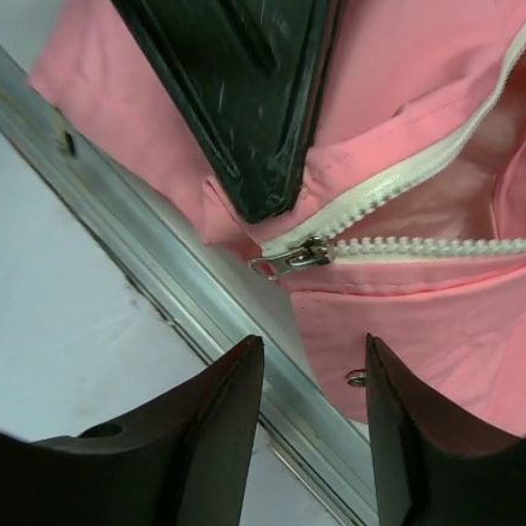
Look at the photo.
If the true camera distance of the aluminium rail near <177, 302> were mistakenly recorded as the distance of the metal zipper slider near <296, 255>, would the recorded value for the metal zipper slider near <296, 255> be too high or too low? Format: JSON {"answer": "too high"}
If every pixel's x is replaced by image width minus x, does the metal zipper slider near <296, 255> then sit to the left or right of the aluminium rail near <177, 302>? Format: JSON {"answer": "left"}
Which way in the image should the metal zipper slider near <296, 255> be dragged so it ends up nearer the aluminium rail near <177, 302>, right or left? Format: JSON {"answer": "left"}
